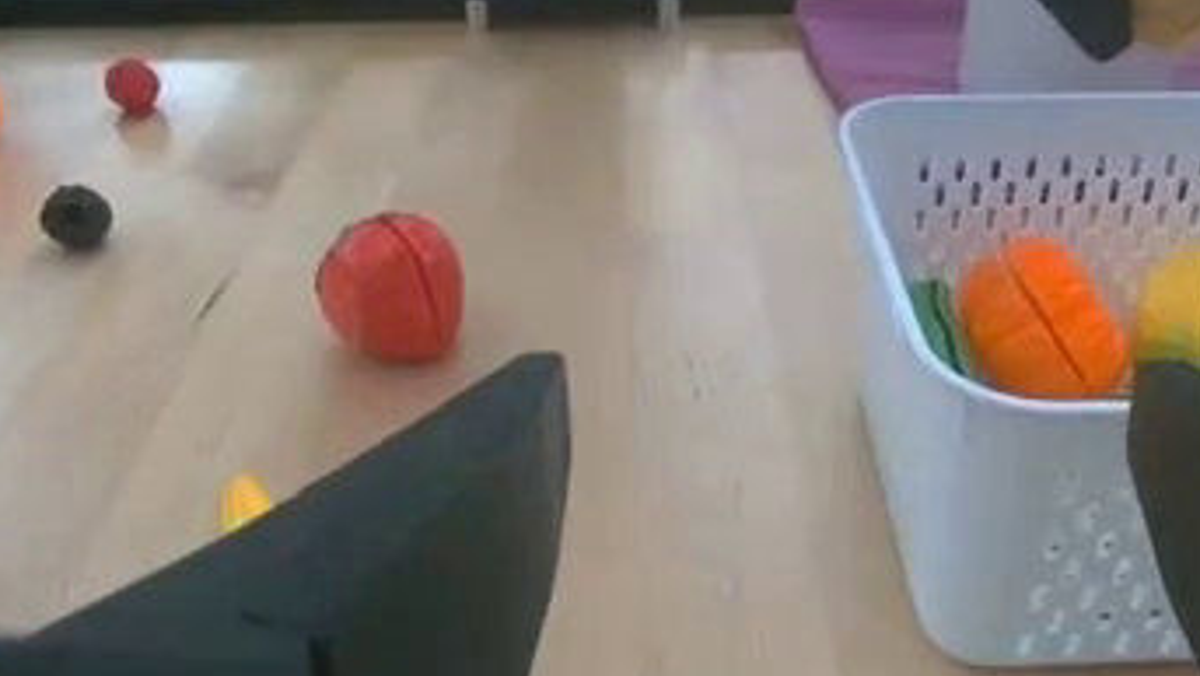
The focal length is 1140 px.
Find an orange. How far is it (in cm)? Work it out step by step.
Position in the image: (1047, 316)
Edges: (978, 363), (1096, 295)
Apparent size = √((1096 − 978)² + (363 − 295)²) = 136 px
Real size ≈ 3.9 cm
Distance from the camera = focal length × real size / apparent size = 1140 × 3.9 / 136 = 32.7 cm
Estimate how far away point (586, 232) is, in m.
0.45
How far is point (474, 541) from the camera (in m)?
0.08
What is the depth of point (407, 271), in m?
0.36
